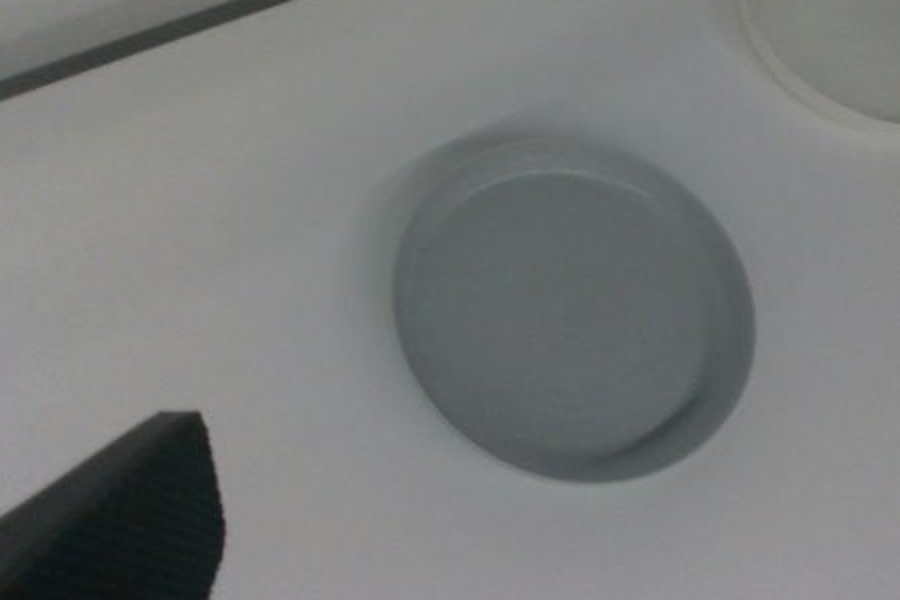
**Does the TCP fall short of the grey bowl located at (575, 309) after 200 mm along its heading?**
yes

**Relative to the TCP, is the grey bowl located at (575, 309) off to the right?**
yes

